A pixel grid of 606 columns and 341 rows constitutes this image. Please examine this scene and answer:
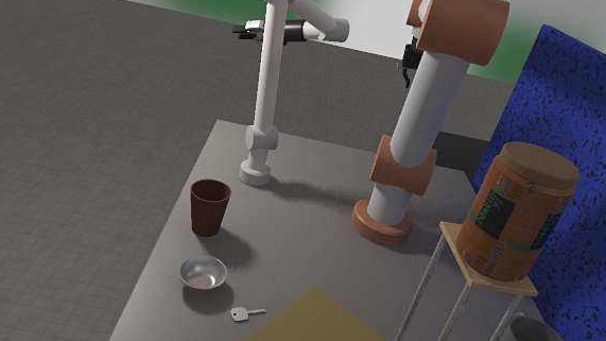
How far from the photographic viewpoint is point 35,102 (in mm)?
2503

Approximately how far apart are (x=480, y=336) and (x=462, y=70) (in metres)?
0.456

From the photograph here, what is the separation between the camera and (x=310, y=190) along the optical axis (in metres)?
1.126

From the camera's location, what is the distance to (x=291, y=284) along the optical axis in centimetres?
84.4

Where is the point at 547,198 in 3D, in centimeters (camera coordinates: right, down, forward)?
(25.5, 2.8, 50.6)

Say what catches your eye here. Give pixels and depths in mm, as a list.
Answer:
- key (243, 313): 758 mm
- bowl (202, 273): 811 mm
- jar (516, 210): 522 mm

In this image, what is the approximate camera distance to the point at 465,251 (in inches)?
22.81

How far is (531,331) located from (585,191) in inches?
12.51

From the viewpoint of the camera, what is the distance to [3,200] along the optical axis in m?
1.791

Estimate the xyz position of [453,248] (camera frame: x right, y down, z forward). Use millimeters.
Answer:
(190, 98, 610)

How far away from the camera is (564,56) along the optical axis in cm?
108.3

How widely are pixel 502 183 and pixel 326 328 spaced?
0.981 feet

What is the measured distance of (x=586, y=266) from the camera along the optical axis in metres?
0.889

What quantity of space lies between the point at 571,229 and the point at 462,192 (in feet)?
1.167

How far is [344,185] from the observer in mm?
1183
